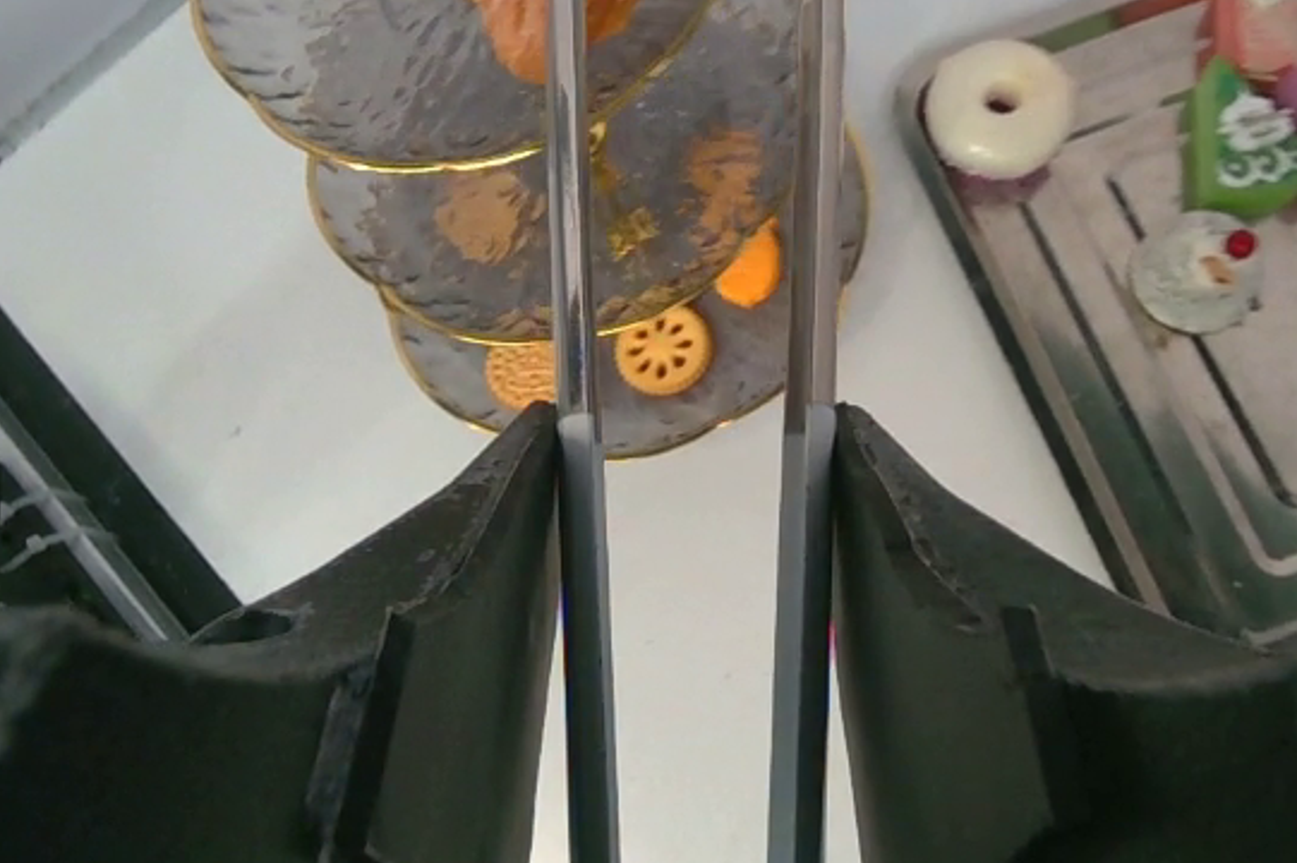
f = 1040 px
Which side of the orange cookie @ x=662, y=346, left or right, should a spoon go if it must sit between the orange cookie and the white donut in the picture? right
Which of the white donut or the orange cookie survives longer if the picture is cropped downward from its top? the orange cookie
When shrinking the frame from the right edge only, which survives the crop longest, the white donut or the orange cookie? the orange cookie
